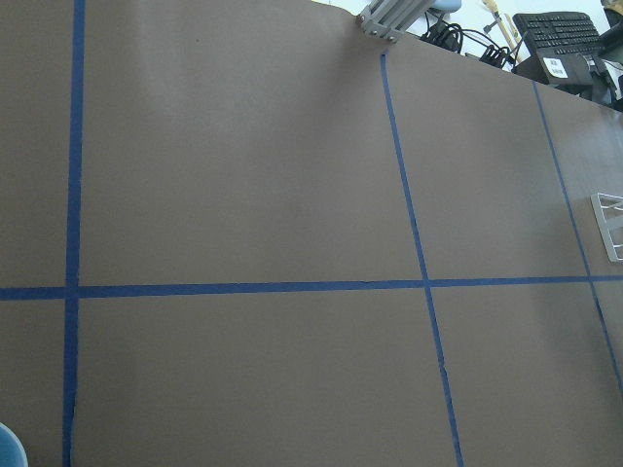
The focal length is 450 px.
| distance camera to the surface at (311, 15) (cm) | 62 |
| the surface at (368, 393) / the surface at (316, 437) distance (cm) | 8 |
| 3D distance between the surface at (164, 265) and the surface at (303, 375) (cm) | 17 |
